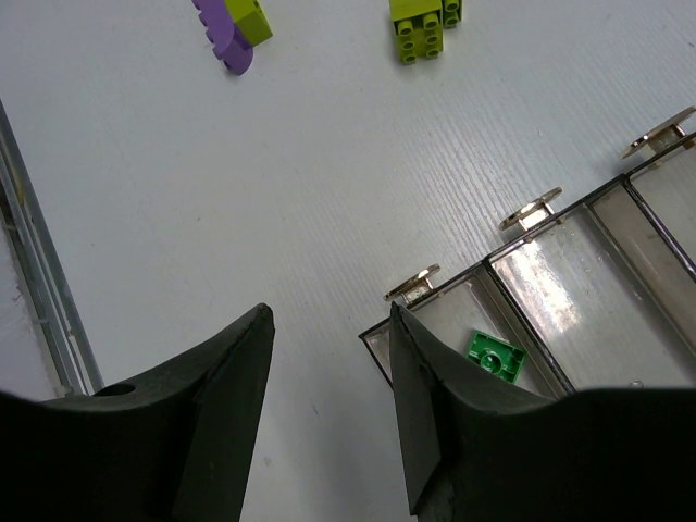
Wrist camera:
* **end effector to the purple lego near (223, 26) axial:** 250 millimeters.
* **lateral gap to the metal rail near (33, 273):** 274 millimeters left.
* **the purple lego near (223, 26) horizontal offset from tool tip:** 87 millimeters left.
* **fingertips → the yellow-green lego near (424, 24):** 212 millimeters.
